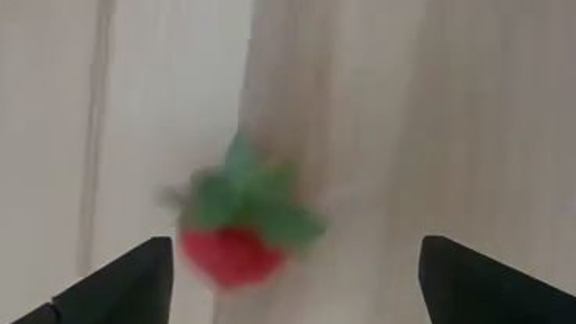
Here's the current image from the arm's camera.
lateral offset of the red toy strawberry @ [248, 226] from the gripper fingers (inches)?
Left: 0.5 inches.

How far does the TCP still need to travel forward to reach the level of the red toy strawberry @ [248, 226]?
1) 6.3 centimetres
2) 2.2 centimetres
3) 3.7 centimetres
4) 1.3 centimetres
3)

